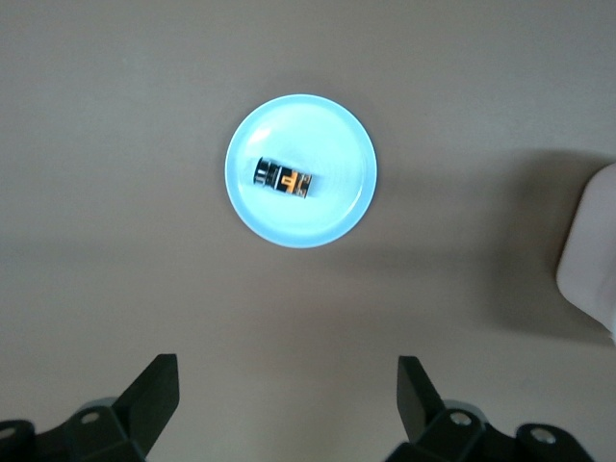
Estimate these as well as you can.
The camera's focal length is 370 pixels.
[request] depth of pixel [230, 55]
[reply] 44.0 cm
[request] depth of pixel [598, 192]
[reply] 45.1 cm
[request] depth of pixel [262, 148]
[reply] 46.0 cm
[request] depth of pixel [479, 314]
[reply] 52.6 cm
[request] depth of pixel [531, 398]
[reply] 56.1 cm
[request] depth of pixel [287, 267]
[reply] 50.3 cm
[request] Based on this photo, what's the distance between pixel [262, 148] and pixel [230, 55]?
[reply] 11.4 cm
